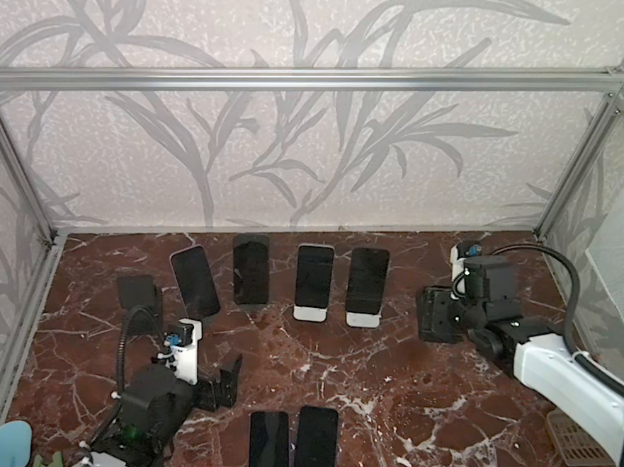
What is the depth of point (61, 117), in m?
1.052
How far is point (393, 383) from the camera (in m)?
0.995
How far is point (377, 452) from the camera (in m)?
0.907
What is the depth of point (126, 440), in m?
0.695
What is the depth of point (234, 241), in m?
1.035
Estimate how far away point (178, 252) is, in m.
0.994
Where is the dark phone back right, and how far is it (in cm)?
(365, 302), 105.1 cm
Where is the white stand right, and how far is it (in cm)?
(354, 319), 107.5 cm
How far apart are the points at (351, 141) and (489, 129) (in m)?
0.285
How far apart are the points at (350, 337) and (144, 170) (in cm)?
58.0
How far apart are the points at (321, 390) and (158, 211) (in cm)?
59.2
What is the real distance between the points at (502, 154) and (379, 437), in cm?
67.4
